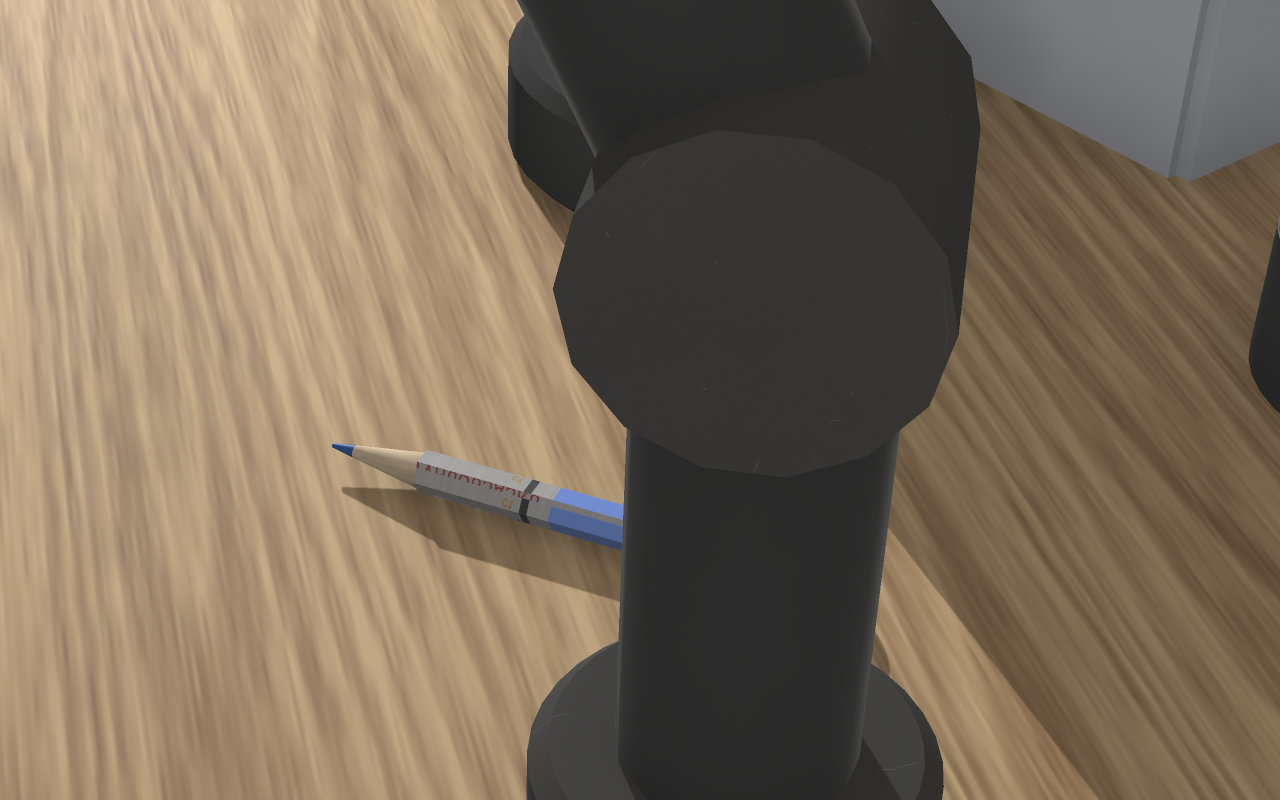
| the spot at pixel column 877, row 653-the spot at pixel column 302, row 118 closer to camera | the spot at pixel column 877, row 653 |
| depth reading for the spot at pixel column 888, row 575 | 0.522 m |
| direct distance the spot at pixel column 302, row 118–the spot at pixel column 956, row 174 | 0.387 m |
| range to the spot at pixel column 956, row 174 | 0.341 m |
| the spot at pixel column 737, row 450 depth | 0.347 m |
